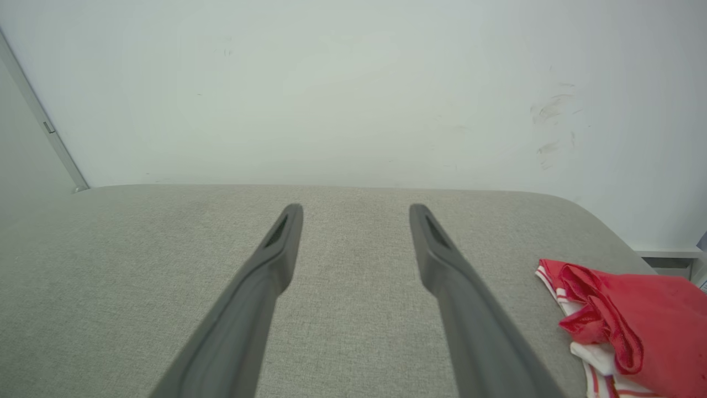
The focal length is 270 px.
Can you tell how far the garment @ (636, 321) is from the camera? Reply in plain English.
About 21.8 cm from the camera.
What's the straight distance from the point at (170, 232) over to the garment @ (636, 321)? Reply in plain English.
56.4 cm
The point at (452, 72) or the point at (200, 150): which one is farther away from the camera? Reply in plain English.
The point at (200, 150) is further.
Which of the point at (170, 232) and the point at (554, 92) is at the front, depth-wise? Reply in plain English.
Looks like the point at (170, 232).
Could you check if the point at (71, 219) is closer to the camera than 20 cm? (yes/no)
No.
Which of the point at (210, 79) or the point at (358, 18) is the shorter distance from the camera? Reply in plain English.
I'd say the point at (358, 18).
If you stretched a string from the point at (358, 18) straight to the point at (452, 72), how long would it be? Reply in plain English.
Straight line: 22.9 cm.
